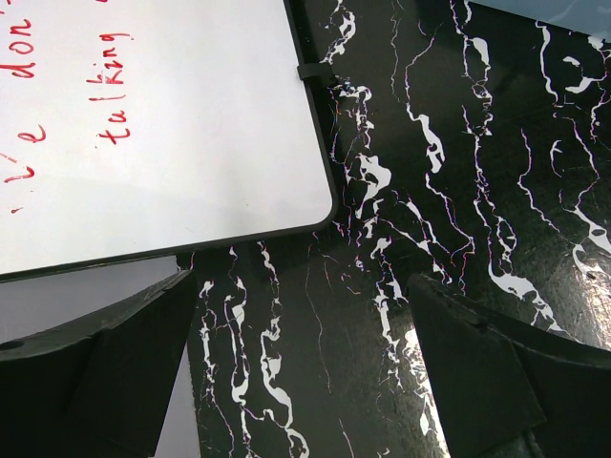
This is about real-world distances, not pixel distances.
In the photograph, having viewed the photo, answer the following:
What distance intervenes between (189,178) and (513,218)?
0.813 ft

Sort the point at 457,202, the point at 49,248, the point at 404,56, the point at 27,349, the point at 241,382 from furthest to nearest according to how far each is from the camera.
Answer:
the point at 241,382 → the point at 404,56 → the point at 457,202 → the point at 49,248 → the point at 27,349

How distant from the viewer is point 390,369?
11.90 inches

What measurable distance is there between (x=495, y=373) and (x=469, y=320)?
0.017 meters

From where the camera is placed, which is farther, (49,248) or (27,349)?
(49,248)

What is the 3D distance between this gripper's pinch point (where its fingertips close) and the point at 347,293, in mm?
183

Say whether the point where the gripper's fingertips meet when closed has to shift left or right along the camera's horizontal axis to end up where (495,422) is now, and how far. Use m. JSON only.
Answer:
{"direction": "right", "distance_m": 0.044}

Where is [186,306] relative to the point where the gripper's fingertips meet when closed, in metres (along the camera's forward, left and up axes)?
(-0.009, 0.043, -0.009)

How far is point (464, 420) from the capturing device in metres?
0.098

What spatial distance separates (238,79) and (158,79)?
0.066 metres

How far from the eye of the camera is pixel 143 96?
0.301m

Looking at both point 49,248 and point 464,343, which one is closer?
point 464,343

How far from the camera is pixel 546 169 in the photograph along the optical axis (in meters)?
0.270

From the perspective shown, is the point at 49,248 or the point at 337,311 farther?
the point at 337,311

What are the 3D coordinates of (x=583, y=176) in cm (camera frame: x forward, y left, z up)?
(26.0, -19.6, 3.9)

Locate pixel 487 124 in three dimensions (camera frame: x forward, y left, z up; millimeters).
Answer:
(291, -142, 85)

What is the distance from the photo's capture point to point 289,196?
0.989ft

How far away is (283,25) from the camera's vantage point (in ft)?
1.135

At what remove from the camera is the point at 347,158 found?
33.9cm

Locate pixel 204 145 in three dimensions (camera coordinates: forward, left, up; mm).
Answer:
(300, 82, 70)

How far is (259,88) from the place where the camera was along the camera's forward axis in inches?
12.73

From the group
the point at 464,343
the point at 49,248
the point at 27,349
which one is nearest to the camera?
the point at 27,349

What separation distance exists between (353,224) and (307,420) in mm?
178

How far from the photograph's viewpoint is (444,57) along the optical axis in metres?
0.311

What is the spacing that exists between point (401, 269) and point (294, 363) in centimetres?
13.0

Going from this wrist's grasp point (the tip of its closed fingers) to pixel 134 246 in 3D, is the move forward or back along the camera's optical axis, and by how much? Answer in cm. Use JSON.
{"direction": "forward", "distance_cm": 11.8}

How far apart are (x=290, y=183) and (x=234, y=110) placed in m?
0.080
